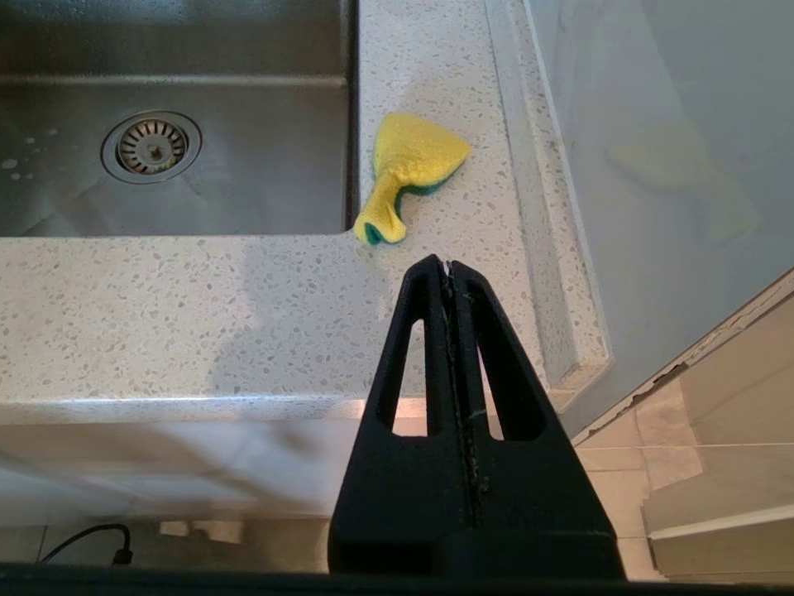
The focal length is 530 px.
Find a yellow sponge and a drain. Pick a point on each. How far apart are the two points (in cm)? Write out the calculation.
Yellow sponge: at (420, 151), depth ≈ 34.7 cm
Drain: at (151, 143), depth ≈ 64.3 cm
Offset in the image plane ≈ 32.5 cm
Depth offset = 64.3 - 34.7 = 29.6 cm
Total distance = √(offset in the image plane² + depth offset²) = √(32.5² + 29.6²) = 44.0 cm
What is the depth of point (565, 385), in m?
0.281
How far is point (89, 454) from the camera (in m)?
0.365
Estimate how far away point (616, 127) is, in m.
0.251
